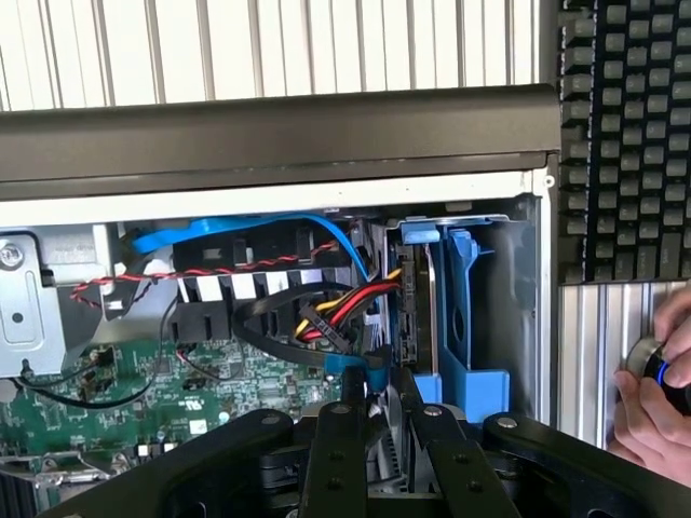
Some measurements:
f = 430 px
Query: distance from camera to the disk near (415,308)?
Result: About 8.1 in
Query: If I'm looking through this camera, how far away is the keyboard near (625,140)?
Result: About 12.6 in
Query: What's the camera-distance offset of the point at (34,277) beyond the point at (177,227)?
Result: About 2.4 in
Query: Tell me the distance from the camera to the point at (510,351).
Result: About 9.1 in
